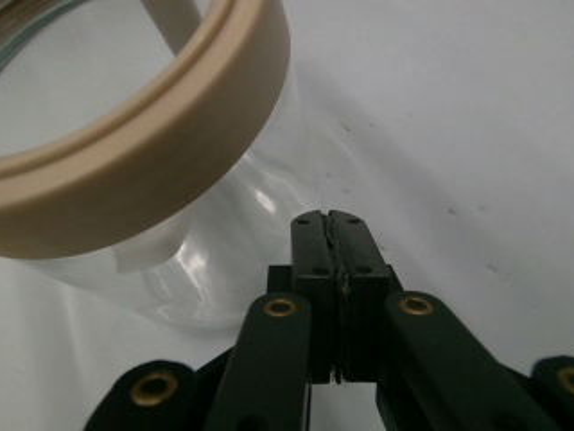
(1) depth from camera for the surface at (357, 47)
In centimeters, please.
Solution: 18 cm
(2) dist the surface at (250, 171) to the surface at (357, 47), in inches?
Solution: 3 in
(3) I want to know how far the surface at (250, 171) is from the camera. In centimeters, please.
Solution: 14 cm
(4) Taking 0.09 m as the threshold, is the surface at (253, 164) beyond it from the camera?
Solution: Yep
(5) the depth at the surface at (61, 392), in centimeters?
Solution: 13 cm
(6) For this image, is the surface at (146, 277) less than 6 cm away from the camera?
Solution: Nope
